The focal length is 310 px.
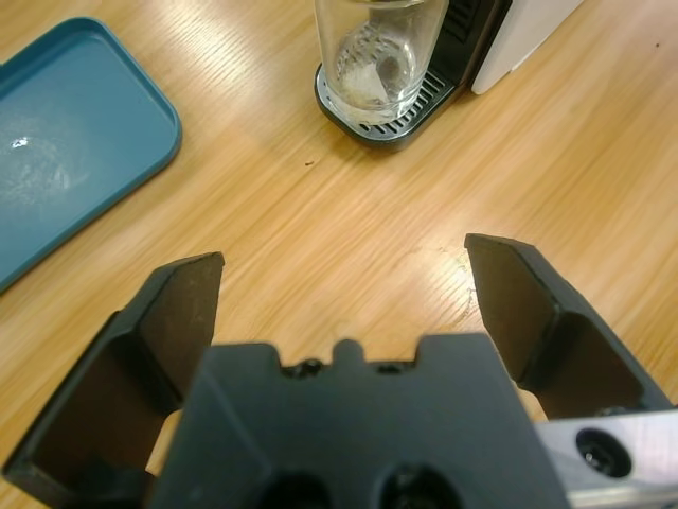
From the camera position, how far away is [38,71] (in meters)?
0.25

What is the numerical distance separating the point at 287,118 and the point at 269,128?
16 millimetres

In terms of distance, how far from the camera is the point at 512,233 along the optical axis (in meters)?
0.23

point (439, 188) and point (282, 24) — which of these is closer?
point (439, 188)

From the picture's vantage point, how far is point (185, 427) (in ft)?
0.15

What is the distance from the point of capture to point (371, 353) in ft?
0.70

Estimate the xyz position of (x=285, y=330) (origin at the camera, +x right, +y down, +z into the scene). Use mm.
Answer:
(-42, 38, 216)

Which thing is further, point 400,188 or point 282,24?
point 282,24

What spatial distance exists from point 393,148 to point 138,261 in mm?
202

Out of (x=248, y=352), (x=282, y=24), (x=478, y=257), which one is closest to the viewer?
(x=248, y=352)

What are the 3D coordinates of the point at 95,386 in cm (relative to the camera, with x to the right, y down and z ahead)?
(-5.1, 2.3, 6.4)

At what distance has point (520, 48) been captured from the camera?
0.729ft

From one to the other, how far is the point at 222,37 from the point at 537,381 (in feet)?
1.06

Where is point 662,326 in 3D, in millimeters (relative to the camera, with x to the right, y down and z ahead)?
(220, 35, 213)

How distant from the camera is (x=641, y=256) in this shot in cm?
22.2

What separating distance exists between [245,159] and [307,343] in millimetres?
145

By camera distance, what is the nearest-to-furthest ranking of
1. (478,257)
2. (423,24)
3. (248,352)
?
(248,352) < (478,257) < (423,24)

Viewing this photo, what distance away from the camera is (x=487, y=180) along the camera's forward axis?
0.769ft

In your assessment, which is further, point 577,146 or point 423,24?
point 577,146

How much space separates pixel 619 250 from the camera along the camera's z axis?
223 millimetres

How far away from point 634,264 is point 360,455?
0.27 metres

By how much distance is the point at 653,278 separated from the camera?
21.9cm

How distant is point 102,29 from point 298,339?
30.3 cm
